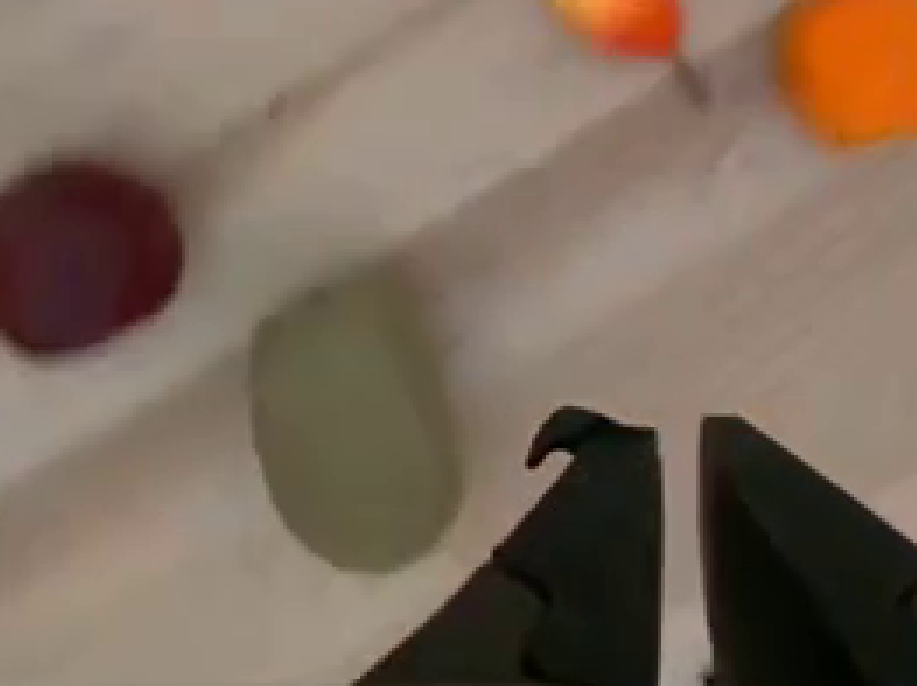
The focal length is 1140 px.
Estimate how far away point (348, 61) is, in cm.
27.3
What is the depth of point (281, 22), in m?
0.269
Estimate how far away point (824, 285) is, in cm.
31.0
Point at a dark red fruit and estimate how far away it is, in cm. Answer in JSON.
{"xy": [71, 243], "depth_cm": 24.1}
